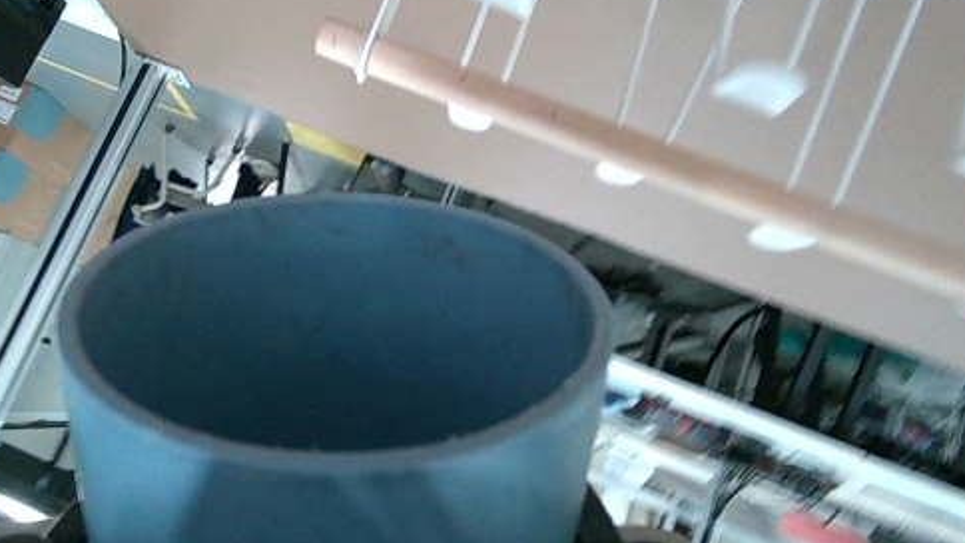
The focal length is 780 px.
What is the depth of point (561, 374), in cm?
12.0
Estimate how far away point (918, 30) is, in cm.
40.6
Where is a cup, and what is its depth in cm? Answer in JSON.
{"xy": [329, 466], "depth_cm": 7.9}
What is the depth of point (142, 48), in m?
0.942
